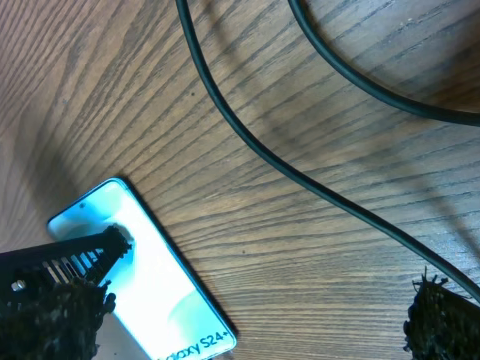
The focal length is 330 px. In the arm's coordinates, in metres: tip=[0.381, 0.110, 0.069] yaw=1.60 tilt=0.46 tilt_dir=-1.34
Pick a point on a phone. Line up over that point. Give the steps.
Phone: at (168, 314)
Where the gripper would land: (325, 190)
Offset right in the picture ≈ -0.113 m
Offset up in the picture ≈ -0.148 m
Picture right, in the arm's axes = (cos(yaw), sin(yaw)) = (cos(1.60), sin(1.60)) = (-0.029, 1.000)
Picture up, in the arm's axes = (-sin(yaw), cos(yaw)) = (-1.000, -0.029)
Move = offset right · picture right + offset up · picture up = -0.113 · (-0.029, 1.000) + (-0.148) · (-1.000, -0.029) = (0.151, -0.109) m
Target = tip + move = (0.381, 0.110) + (0.151, -0.109) = (0.532, 0.001) m
Distance to move = √(0.151² + (-0.109)²) = 0.186 m
Lined up already (within 0.02 m)? 0.186 ≥ 0.02, so no
